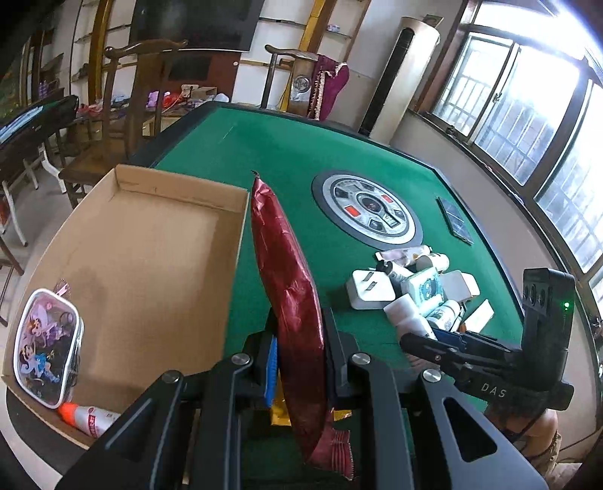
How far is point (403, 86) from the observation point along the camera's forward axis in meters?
1.47

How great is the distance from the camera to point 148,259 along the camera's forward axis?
0.21 metres

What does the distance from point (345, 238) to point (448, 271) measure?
0.21m

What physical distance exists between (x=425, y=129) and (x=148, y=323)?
7.255 feet

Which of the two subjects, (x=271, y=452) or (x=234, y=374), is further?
(x=271, y=452)

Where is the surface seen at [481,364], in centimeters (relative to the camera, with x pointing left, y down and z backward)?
(-13.8, 8.4, -12.1)

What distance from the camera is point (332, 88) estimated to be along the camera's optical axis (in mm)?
1052

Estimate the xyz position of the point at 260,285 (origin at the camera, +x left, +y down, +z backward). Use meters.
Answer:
(0.042, 0.033, -0.242)

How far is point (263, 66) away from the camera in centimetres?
164.5

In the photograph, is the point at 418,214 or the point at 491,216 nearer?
the point at 418,214

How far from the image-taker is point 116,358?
0.14 metres

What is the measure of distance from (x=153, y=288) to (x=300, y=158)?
0.39 m

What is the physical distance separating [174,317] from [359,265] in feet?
0.76

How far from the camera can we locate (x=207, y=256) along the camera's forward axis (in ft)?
0.79

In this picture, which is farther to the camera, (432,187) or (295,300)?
(432,187)

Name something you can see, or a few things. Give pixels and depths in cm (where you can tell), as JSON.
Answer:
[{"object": "small tube", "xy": [91, 418]}, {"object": "red packet", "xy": [290, 287], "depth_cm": 11.1}, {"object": "cartoon pouch", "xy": [45, 347]}, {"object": "green table", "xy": [302, 158], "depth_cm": 46.6}, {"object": "cardboard box", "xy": [143, 264], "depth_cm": 20.6}]

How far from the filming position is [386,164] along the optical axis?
23.68 inches

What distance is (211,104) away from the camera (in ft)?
1.96
